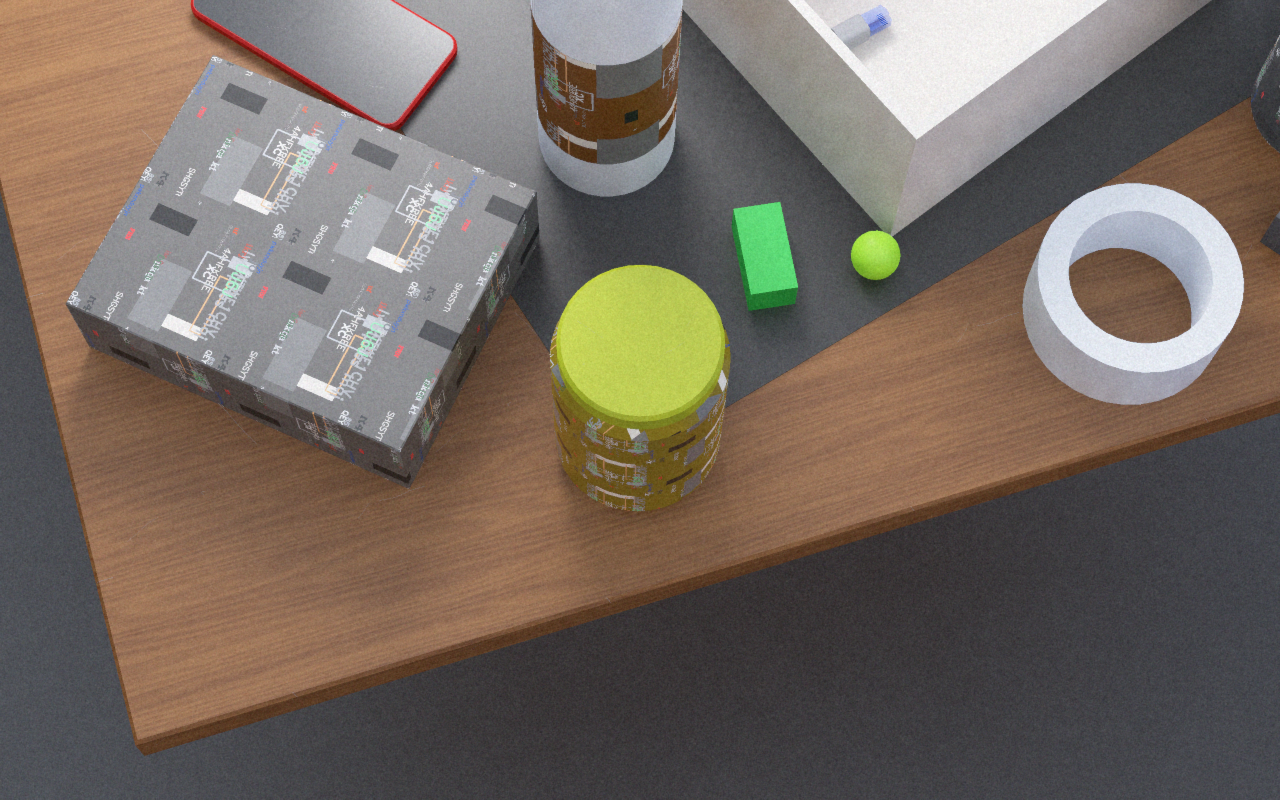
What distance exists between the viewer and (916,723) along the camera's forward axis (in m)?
1.85

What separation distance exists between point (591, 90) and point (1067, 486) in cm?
86.4

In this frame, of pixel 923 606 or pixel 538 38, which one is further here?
pixel 923 606

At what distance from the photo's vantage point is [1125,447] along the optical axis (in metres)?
1.25

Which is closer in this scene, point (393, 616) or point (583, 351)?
point (583, 351)

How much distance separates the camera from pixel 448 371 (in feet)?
3.96

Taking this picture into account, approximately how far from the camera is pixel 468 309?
1205 mm

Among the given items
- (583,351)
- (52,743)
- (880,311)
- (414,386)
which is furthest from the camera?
(52,743)

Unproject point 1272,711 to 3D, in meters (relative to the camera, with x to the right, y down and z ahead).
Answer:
(0.502, 0.247, 1.861)

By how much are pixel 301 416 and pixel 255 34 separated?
0.817 feet

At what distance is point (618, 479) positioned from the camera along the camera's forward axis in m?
1.18

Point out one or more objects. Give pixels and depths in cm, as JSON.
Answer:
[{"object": "jar", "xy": [639, 387], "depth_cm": 111.1}, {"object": "box", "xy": [308, 269], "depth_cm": 121.1}]

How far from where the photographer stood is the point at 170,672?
119.9 cm

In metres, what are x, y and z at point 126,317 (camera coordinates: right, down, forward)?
(-0.263, -0.042, 1.201)

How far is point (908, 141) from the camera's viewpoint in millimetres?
1186

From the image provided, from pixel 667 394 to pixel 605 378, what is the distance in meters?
0.03

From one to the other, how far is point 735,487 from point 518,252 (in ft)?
0.56

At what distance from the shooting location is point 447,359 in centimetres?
119.5
